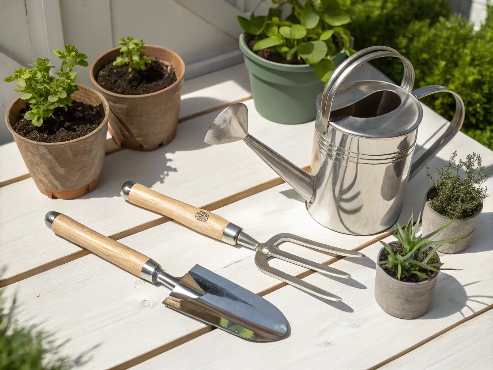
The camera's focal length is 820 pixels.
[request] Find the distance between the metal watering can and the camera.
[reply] About 0.868 m.
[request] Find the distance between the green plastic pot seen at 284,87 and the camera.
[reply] About 1.070 m.
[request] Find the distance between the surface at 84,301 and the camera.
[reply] About 0.876 m.
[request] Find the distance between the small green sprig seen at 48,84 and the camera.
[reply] About 0.926 m.
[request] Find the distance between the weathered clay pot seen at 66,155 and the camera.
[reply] About 0.932 m.
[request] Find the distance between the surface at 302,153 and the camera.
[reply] About 1.067 m.
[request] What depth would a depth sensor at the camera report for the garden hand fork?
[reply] About 0.921 m.
